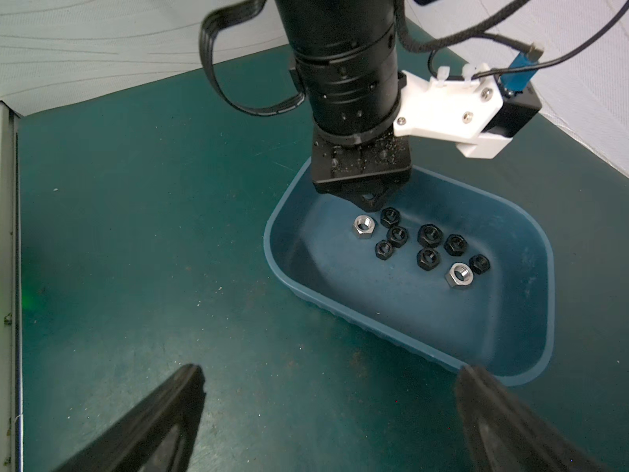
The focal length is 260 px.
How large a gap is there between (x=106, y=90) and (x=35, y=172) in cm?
17.0

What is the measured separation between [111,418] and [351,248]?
0.854ft

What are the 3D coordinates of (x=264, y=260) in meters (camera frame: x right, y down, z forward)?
(-0.055, 0.025, 0.301)

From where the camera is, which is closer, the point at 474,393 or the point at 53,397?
the point at 474,393

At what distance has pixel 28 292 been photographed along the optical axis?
0.912ft

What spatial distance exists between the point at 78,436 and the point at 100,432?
0.017 meters

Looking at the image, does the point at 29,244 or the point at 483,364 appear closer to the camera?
the point at 483,364

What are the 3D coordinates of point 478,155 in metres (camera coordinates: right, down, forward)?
(0.125, -0.057, 0.196)

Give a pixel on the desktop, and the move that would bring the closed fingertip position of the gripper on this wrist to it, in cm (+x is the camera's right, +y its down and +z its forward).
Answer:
[144, 245], offset (-19.6, -4.0, 21.1)

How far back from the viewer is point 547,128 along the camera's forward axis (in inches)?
16.92

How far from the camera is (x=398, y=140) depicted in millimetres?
180

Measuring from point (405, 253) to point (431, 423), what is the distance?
0.505 ft

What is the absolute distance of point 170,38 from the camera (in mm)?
431

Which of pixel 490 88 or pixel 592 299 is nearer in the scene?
pixel 490 88

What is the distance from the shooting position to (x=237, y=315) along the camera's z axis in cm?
27.0

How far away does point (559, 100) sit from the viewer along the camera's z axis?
0.407 meters

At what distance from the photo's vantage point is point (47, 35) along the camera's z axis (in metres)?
0.373

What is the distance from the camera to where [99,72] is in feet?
1.384
